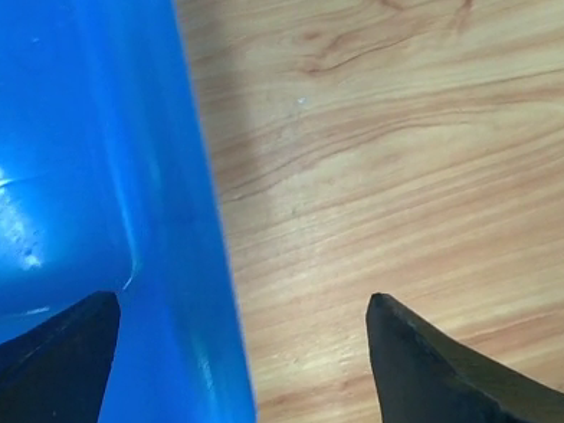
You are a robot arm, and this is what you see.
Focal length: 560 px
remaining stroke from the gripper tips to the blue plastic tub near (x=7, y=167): 9.5 centimetres.
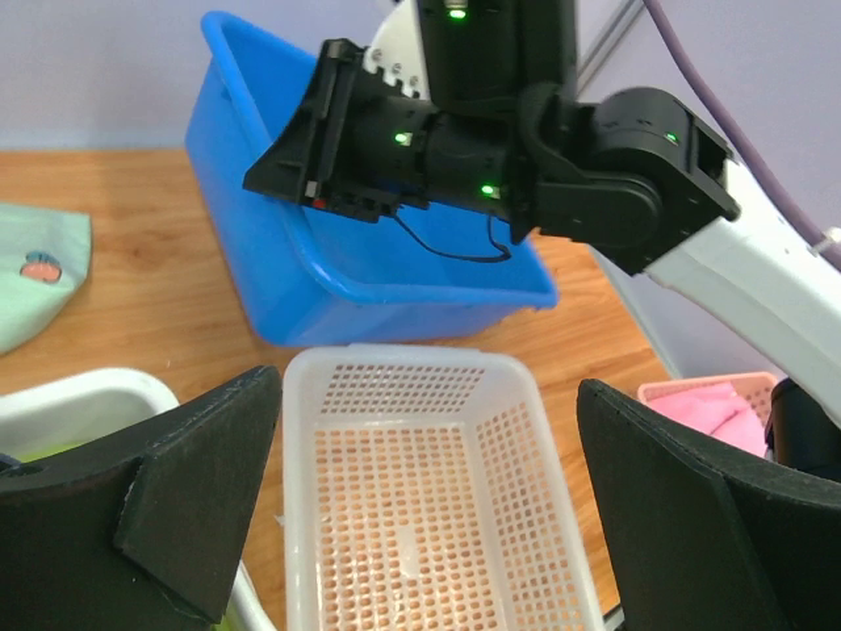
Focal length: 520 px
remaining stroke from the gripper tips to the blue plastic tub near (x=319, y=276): 16.7 centimetres.
